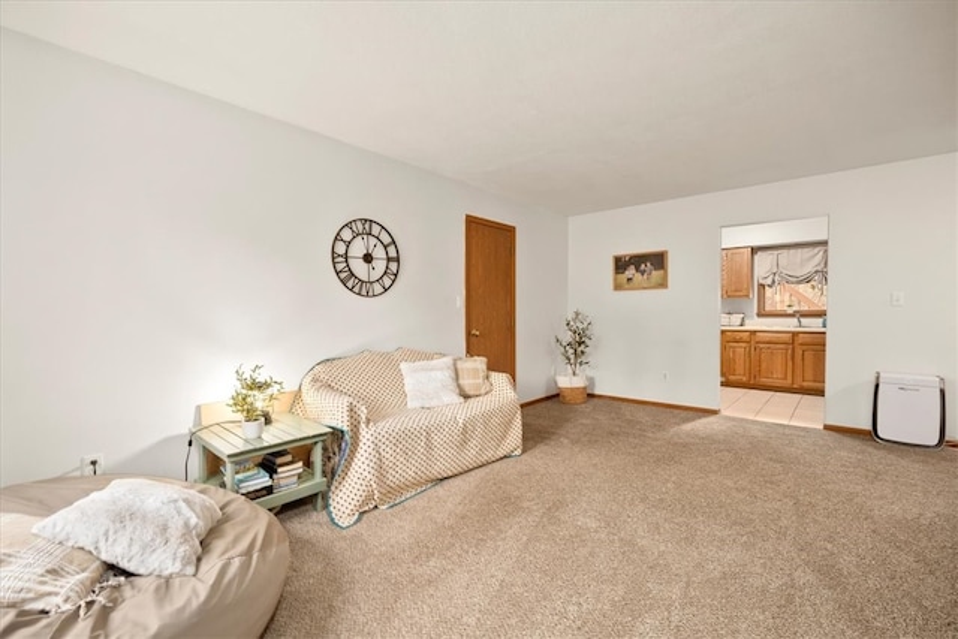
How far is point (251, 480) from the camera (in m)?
2.357
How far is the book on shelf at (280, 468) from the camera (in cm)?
252.5
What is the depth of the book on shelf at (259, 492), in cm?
236.7
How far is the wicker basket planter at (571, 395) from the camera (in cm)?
543.8
